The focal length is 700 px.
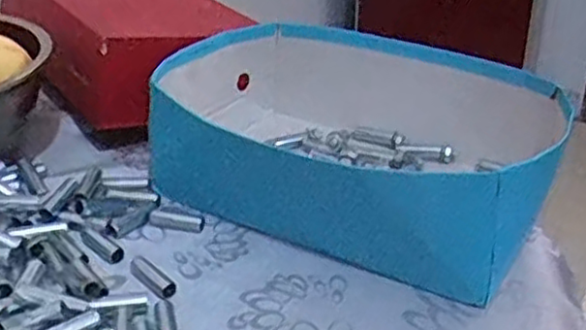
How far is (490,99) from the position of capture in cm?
59.7

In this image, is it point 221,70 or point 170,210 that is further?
point 221,70

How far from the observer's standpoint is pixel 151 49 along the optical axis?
0.581 m

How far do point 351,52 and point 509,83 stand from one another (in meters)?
0.153

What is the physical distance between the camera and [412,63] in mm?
628

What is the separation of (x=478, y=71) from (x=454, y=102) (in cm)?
3.9

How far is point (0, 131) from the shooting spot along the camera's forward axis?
584mm

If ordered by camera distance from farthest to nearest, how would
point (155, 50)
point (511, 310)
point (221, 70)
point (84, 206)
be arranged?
point (221, 70)
point (155, 50)
point (84, 206)
point (511, 310)

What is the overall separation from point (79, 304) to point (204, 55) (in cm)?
25.2

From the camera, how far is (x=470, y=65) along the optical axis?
599mm

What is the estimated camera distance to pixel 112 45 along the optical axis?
1.887ft

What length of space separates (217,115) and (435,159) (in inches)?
8.36

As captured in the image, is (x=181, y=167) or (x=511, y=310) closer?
(x=511, y=310)

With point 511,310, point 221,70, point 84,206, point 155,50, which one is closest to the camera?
point 511,310

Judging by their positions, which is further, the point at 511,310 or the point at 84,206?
the point at 84,206

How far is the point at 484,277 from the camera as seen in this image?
1.448 feet

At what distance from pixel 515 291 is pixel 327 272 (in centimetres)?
12.8

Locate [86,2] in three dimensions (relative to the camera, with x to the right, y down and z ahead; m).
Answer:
(-0.193, -0.153, 0.674)

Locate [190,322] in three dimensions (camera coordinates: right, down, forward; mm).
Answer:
(-61, 95, 434)

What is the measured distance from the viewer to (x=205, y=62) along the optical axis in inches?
24.27

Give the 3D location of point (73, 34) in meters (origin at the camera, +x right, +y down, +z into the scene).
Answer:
(-0.185, -0.111, 0.609)

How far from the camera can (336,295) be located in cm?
45.9

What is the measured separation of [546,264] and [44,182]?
391 millimetres
